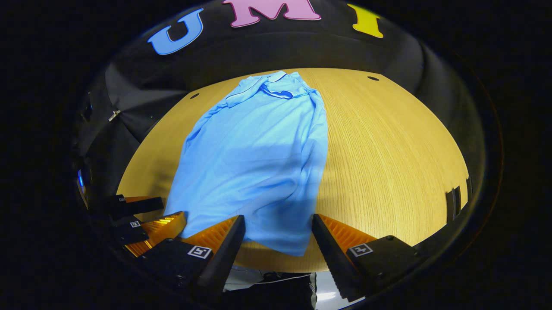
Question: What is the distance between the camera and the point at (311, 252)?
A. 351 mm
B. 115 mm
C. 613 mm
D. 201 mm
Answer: B

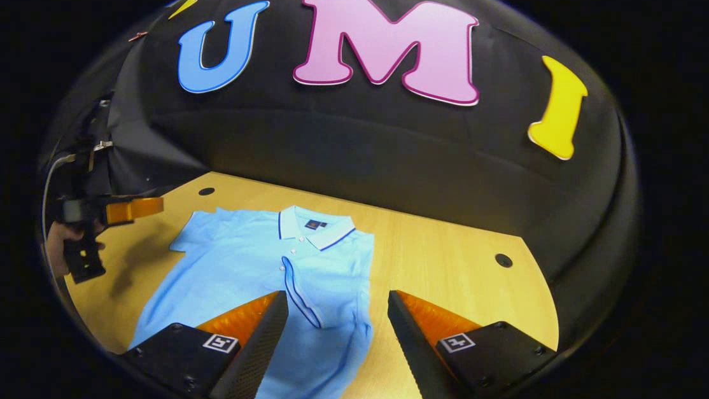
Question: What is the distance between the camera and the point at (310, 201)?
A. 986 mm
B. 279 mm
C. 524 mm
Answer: C

